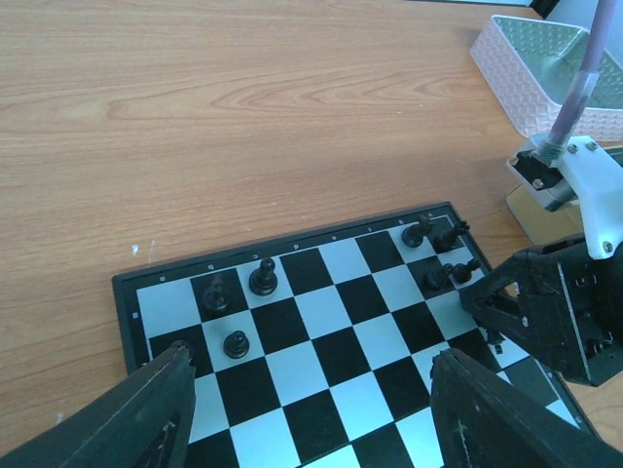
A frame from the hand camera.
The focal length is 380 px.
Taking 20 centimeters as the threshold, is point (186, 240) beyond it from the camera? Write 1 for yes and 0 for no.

1

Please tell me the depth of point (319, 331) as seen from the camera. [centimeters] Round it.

25 centimeters

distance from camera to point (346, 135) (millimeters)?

382 millimeters

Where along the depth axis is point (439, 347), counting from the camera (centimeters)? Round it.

27 centimeters

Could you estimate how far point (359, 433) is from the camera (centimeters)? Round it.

23 centimeters

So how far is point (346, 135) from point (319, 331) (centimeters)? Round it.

21 centimeters

